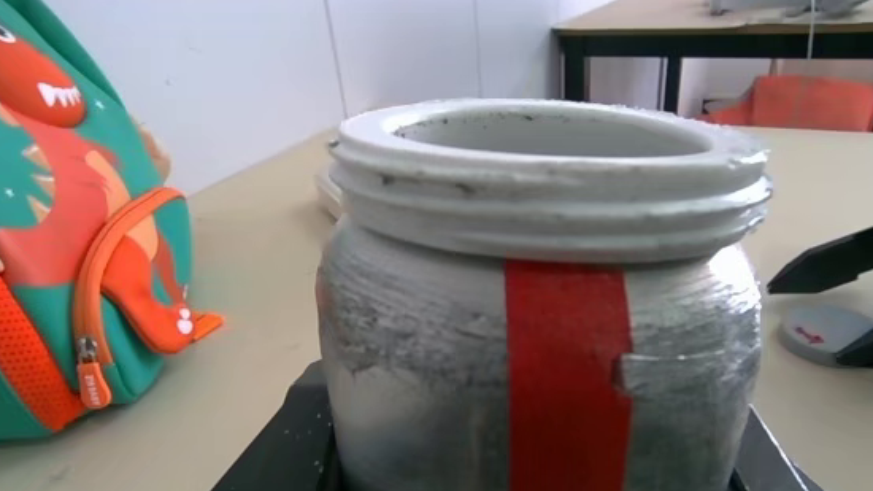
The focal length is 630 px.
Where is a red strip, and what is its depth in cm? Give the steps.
Position in the image: (570, 331)
Endpoints: (510, 485), (622, 486)
Apparent span = sqrt((622 - 510)^2 + (486 - 485)^2) = 112 px
True span: about 1.0 cm
Depth = focal length * true span / apparent span = 630 * 1.0 / 112 = 5.6 cm
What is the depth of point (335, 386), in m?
0.063
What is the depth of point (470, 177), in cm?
5.2
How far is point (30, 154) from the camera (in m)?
0.320
